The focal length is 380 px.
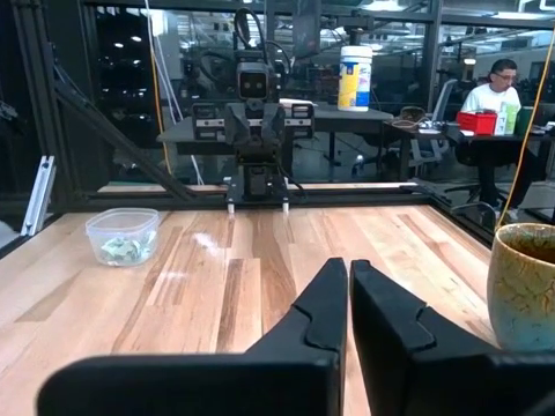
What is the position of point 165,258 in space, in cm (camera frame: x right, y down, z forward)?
(-15.9, 7.3, 55.9)

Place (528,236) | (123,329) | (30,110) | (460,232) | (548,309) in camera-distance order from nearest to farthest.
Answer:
(548,309) < (528,236) < (123,329) < (460,232) < (30,110)

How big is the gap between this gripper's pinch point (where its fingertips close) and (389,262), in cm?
44.6

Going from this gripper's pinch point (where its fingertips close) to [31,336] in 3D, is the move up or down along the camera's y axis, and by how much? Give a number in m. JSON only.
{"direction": "down", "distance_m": 0.109}

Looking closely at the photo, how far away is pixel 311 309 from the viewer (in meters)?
0.07

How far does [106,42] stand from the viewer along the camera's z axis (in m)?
3.35

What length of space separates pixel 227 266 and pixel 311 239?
0.503 ft

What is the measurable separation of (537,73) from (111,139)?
155.65 inches

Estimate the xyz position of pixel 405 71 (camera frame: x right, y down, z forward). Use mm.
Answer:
(1180, -1263, 3362)

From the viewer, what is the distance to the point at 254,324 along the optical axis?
15.86 inches

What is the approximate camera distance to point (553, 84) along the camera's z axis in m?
3.07

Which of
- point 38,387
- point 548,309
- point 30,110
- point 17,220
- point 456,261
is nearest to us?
point 548,309

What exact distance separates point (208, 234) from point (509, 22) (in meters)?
3.92

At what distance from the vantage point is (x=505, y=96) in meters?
2.38

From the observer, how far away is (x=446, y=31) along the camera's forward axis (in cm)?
338.0

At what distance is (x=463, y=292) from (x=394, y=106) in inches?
128.33

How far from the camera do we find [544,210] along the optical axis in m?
3.04

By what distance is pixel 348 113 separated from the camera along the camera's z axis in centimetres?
128.4

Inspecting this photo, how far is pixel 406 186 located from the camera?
0.85 meters

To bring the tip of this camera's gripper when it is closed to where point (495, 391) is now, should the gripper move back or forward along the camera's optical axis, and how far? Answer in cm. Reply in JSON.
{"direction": "back", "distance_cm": 7.3}

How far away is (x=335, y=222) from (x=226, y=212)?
0.715 ft

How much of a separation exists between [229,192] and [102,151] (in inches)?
11.56

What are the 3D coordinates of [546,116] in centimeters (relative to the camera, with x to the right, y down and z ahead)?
(206.9, -71.0, 268.5)

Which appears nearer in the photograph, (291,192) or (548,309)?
(548,309)

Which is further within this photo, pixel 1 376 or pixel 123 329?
pixel 123 329

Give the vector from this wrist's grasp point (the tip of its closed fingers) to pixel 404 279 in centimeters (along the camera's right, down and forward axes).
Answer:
(14.6, 7.5, 37.5)

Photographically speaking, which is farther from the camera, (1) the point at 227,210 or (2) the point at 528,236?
(1) the point at 227,210
